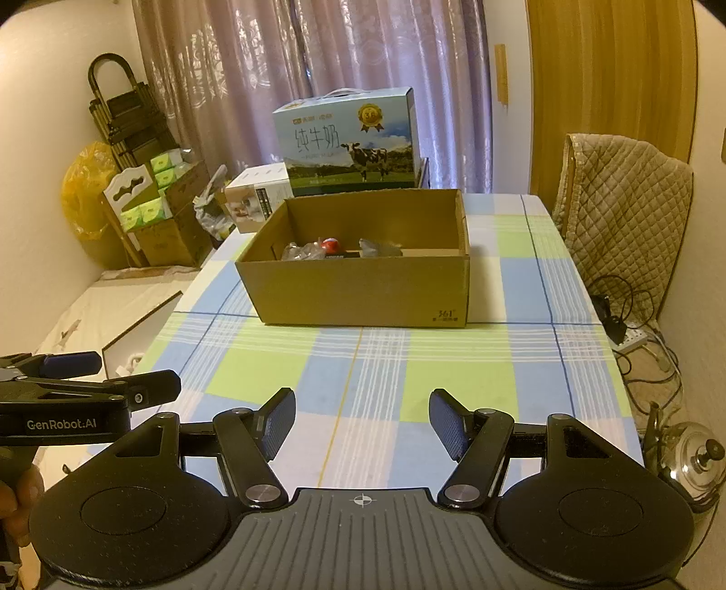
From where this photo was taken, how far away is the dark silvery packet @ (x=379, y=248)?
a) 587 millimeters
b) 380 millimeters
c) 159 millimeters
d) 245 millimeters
a
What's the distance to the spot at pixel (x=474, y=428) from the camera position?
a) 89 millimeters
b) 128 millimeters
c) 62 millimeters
a
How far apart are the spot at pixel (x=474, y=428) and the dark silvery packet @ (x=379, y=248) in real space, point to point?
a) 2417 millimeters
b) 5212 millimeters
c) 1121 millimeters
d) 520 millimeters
d
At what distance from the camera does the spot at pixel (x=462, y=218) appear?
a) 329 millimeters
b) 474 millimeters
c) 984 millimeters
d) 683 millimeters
b
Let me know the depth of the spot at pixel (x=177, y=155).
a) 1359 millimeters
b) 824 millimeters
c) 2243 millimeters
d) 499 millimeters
a
